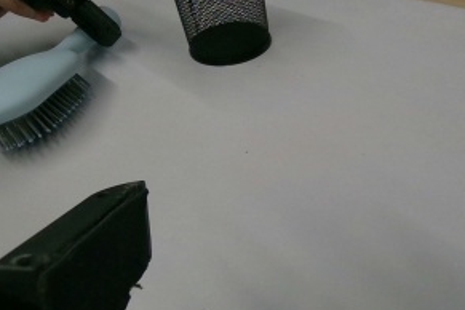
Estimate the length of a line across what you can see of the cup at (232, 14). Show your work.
Physical size ≈ 7.5 cm
Endpoints: (182, 22), (264, 9)
Apparent size = sqrt((264 - 182)^2 + (22 - 9)^2) = 83 px
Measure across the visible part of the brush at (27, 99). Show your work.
Physical size ≈ 6.7 cm
Endpoints: (9, 63), (47, 137)
Apparent size = sqrt((47 - 9)^2 + (137 - 63)^2) = 83 px
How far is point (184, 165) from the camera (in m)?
0.236
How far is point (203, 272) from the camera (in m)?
0.179
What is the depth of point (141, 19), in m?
0.420
